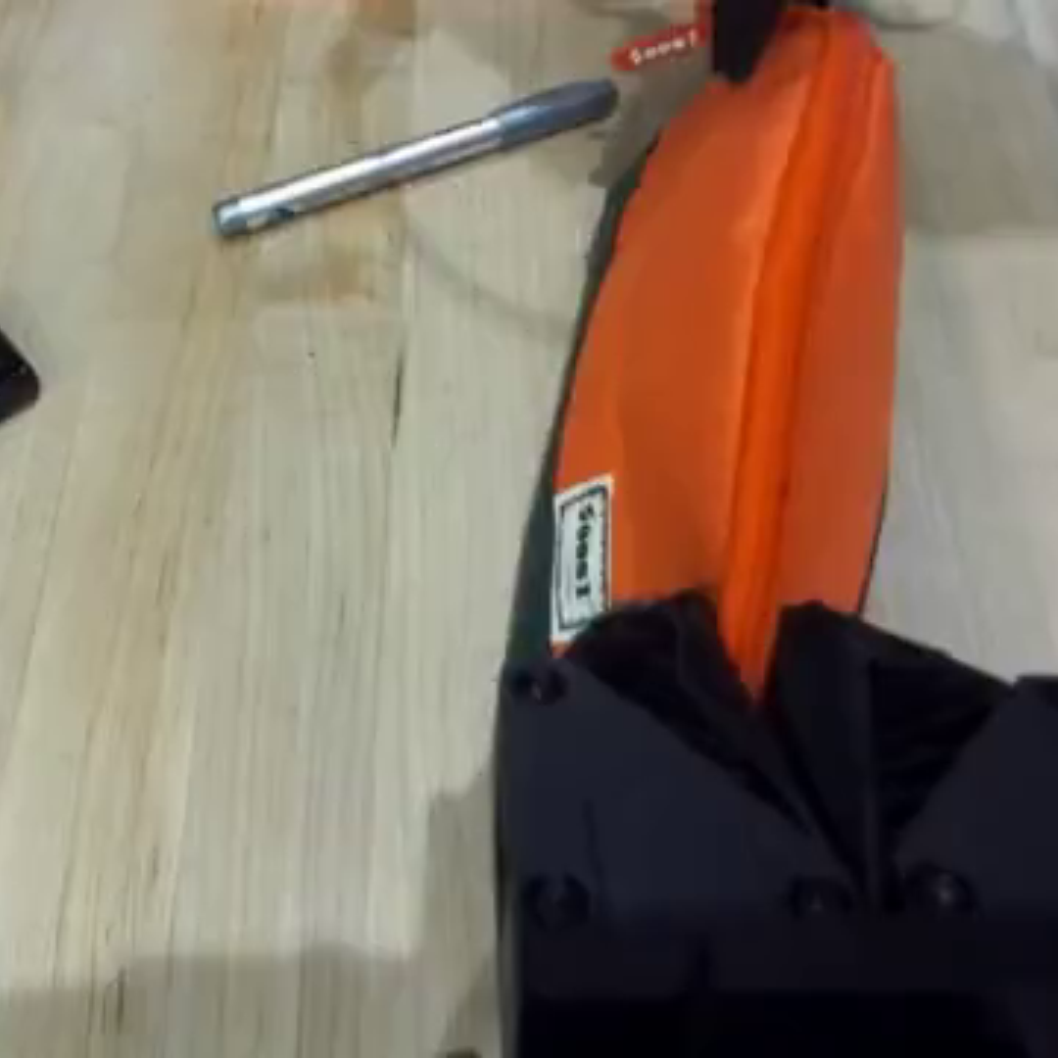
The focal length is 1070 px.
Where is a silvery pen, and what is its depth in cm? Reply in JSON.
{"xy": [418, 157], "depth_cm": 34.7}
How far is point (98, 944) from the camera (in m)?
0.248
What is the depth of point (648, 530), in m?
0.223
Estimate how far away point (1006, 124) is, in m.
0.376
